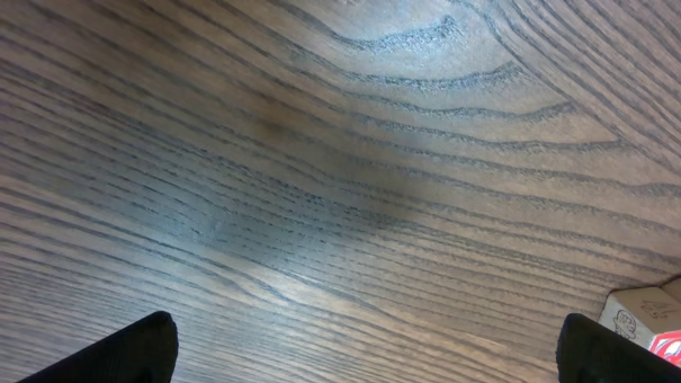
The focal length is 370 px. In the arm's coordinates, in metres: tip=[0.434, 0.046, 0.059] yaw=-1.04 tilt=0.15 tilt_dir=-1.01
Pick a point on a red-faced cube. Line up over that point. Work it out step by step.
Red-faced cube: pixel (644, 314)
Going straight down, the gripper lands at: (336, 215)
Error right in the image ~ 0.153 m
Error up in the image ~ -0.057 m
Image right, in the arm's axes = (cos(yaw), sin(yaw)) = (cos(-1.04), sin(-1.04)) = (0.506, -0.862)
Image up, in the arm's axes = (-sin(yaw), cos(yaw)) = (0.862, 0.506)
Move = error right * image right + error up * image up = 0.153 * (0.506, -0.862) + (-0.057) * (0.862, 0.506) = (0.028, -0.161) m
Target = tip + move = (0.434, 0.046) + (0.028, -0.161) = (0.462, -0.115) m
Distance to move = sqrt(0.028**2 + (-0.161)**2) = 0.163 m
Lined up to begin with (within 0.02 m)? 0.163 >= 0.02, so no
